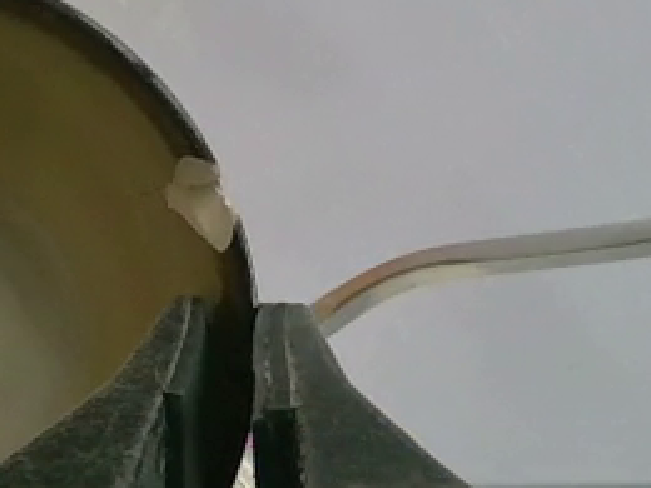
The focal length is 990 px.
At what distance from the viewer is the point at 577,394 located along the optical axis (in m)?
0.564

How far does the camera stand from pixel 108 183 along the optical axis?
154 mm

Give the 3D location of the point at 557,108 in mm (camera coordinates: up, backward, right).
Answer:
(67, -489, 114)

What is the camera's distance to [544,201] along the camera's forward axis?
51.0 cm

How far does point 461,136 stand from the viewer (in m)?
0.488

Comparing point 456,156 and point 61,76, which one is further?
point 456,156

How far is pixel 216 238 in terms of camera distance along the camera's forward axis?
146 mm

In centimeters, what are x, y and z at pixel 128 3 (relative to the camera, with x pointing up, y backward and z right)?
(10.9, -43.9, -8.9)

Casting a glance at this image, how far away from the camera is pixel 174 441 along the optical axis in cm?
9.3

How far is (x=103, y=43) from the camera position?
0.142m

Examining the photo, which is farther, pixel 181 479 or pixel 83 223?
pixel 83 223

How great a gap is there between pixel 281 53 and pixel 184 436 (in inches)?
14.87

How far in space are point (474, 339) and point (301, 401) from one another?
44.7cm

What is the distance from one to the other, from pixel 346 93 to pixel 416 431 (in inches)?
7.91

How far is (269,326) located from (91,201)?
47mm

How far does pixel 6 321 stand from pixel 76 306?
0.013 meters

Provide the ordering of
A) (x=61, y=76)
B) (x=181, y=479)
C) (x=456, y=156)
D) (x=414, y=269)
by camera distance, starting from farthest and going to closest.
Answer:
(x=456, y=156) > (x=414, y=269) > (x=61, y=76) > (x=181, y=479)

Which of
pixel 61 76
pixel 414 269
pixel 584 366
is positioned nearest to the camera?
pixel 61 76

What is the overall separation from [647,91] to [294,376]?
42.7cm

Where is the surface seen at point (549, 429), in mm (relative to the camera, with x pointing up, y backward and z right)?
(-104, -571, 127)

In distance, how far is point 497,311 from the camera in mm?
534

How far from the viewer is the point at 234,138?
47.2 centimetres
